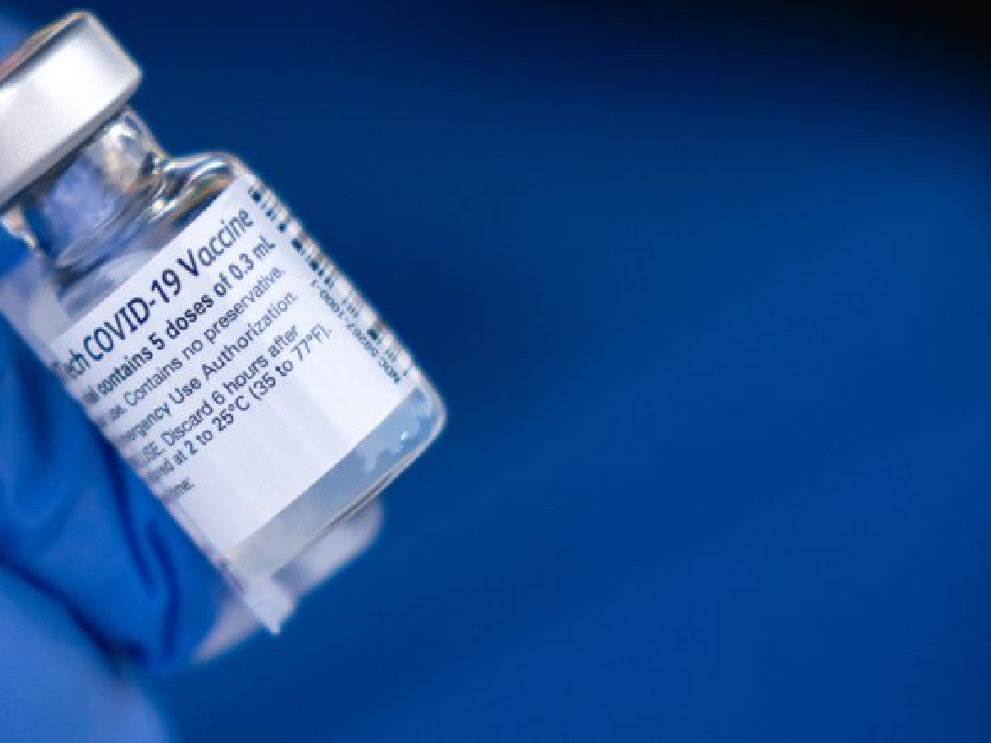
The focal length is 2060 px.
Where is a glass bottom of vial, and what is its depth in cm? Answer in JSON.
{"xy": [327, 511], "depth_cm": 11.8}
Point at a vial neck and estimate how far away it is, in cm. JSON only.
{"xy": [91, 196], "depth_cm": 11.9}
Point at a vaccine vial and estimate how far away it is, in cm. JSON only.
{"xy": [184, 315], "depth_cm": 11.3}
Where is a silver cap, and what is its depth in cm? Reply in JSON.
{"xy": [24, 115], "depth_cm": 11.1}
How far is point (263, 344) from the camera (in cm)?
11.4
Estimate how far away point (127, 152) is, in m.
0.12
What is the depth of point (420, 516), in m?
0.16
